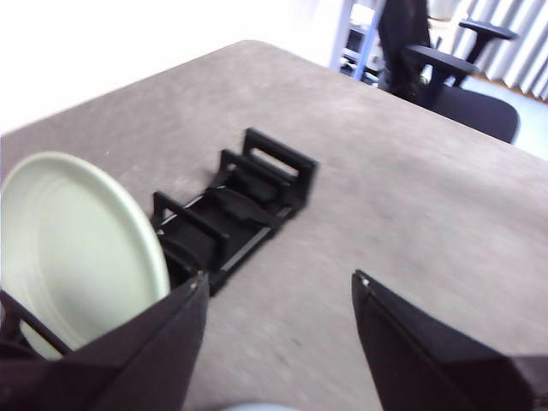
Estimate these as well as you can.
[request] Tell me if point (462, 274) is farther away than the black office chair @ (445, 81). Yes or no?
[reply] No
[request] Tell me if point (256, 75) is farther away than point (472, 25). Yes or no?
[reply] No
[request] Tell me if point (336, 307) is farther away than point (414, 66). Yes or no?
[reply] No
[request] Tell me if point (378, 395) is farther away than point (464, 93). Yes or no?
[reply] No
